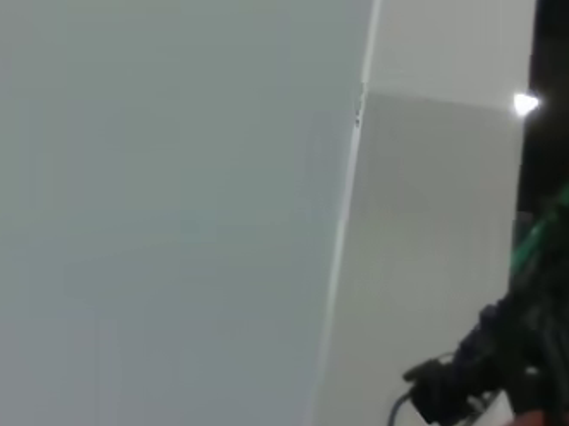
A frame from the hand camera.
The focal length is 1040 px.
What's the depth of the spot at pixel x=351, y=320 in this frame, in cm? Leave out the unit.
192.0
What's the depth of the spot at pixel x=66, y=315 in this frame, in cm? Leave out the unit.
82.2
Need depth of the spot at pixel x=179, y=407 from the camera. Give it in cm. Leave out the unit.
79.9
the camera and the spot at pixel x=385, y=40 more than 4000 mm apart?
no
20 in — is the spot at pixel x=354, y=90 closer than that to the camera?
no
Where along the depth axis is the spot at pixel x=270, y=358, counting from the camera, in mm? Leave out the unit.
820
